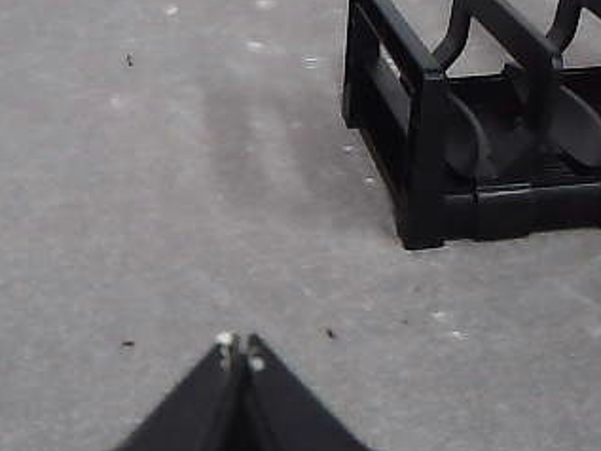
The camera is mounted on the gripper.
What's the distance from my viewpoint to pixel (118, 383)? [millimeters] 291 mm.
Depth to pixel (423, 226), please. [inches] 14.0 in.
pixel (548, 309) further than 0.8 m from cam No.
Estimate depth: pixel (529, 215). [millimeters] 363 mm.
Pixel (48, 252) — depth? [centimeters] 34.8 cm.
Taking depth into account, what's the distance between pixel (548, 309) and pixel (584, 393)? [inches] 1.7 in.
